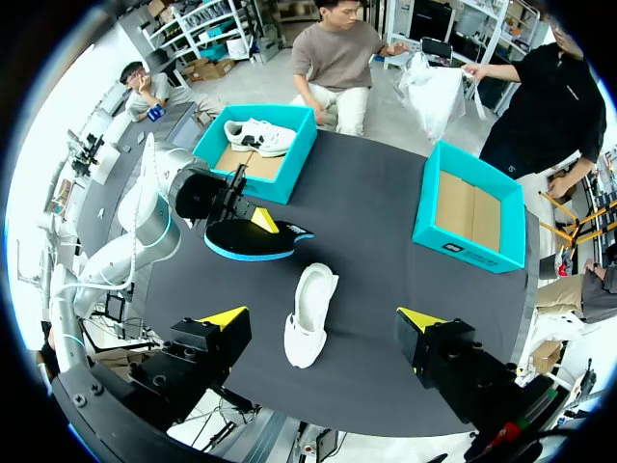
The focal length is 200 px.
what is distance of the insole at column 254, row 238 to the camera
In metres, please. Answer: 0.210 meters
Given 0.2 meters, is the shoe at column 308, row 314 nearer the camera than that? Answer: no
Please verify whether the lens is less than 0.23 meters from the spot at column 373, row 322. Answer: no
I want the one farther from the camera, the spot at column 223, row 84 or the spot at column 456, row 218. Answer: the spot at column 223, row 84
